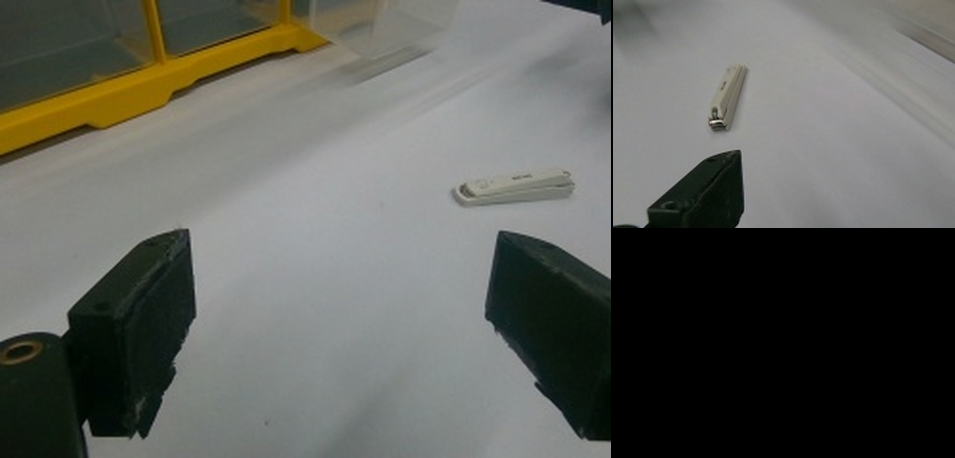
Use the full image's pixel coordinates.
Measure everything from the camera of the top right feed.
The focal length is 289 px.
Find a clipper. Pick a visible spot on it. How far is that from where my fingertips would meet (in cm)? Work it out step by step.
Where the fingertips would meet: pixel (846, 166), depth ≈ 11.2 cm
Clipper: pixel (729, 95), depth ≈ 21.9 cm
Forward = object depth - fingertip depth = 21.9 - 11.2 = 10.7 cm
Right of the fingertips ≈ -8.1 cm
Down from the fingertips ≈ -4.7 cm
Distance = √(forward² + right² + down²) = √(10.7² + (-8.1)² + (-4.7)²) = 14.2 cm
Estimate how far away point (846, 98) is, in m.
0.212
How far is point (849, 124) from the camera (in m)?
0.197
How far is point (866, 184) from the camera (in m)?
0.167
